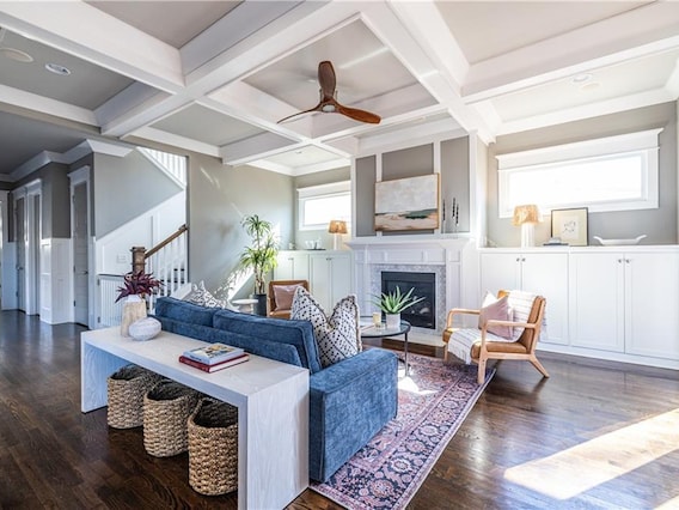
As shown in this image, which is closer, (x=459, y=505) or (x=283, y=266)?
(x=459, y=505)

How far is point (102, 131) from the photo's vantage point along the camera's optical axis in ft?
14.7

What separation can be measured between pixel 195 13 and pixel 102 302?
4.17 m

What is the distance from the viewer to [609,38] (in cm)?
263

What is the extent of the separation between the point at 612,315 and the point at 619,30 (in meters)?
2.69

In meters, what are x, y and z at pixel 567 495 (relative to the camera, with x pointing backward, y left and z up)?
(-1.67, -1.14, -1.20)

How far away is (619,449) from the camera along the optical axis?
6.64ft

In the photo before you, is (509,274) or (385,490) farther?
(509,274)

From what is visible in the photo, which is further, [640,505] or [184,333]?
[184,333]

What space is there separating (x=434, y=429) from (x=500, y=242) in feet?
10.4

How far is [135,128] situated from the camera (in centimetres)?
430

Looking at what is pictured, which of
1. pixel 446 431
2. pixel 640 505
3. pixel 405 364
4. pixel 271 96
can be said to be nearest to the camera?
pixel 640 505

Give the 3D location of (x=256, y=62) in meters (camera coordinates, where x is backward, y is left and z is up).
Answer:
(-2.86, 0.68, 1.58)

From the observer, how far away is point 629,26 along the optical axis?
2.55 m

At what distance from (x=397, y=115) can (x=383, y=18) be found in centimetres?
158

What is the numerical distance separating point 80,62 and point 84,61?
2.1 inches

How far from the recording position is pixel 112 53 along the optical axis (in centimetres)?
277

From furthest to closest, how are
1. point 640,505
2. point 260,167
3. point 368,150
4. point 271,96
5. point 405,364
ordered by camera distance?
point 260,167, point 368,150, point 271,96, point 405,364, point 640,505

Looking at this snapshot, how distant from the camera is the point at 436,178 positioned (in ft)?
15.4

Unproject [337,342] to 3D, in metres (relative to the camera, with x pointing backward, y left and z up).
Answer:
(-2.16, 0.01, -0.55)

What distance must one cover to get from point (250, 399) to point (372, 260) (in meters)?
3.95

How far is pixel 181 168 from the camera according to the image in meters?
6.32

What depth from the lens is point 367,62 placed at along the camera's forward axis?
3.26m
